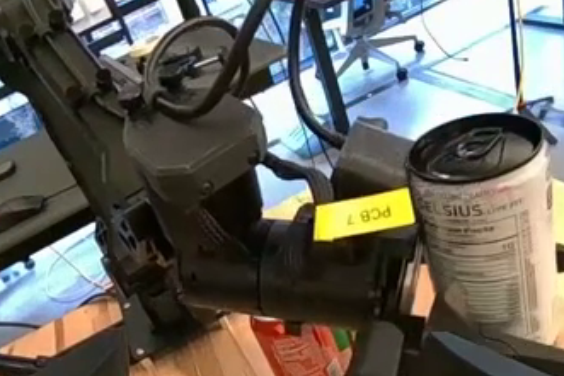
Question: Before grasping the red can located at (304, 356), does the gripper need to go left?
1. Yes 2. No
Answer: 2

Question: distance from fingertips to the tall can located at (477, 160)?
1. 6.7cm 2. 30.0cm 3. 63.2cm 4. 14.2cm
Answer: 4

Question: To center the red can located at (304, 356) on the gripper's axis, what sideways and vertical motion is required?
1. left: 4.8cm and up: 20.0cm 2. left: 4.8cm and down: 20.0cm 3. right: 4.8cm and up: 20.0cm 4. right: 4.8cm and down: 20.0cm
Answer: 4

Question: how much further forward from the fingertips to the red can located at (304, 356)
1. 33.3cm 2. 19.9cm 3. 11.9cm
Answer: 1

